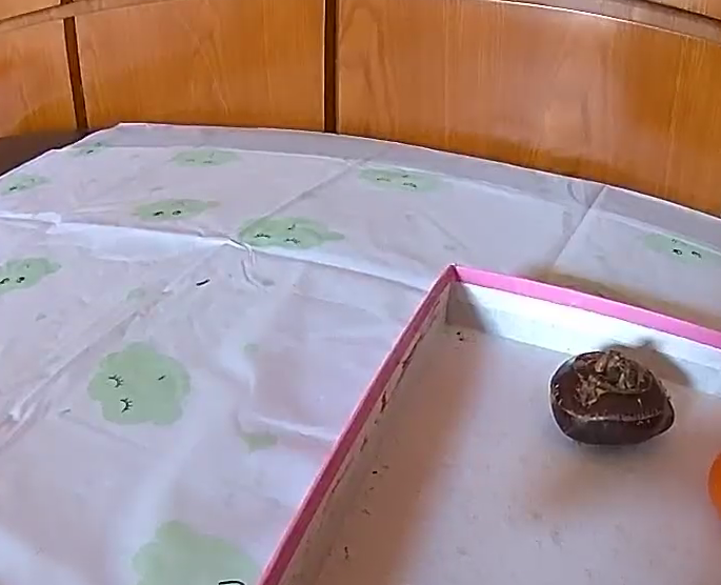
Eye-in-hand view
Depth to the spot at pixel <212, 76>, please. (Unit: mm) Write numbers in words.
six hundred seventy millimetres
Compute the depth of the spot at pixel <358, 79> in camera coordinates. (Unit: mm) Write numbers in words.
five hundred ninety-seven millimetres
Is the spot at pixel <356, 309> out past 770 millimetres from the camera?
nope
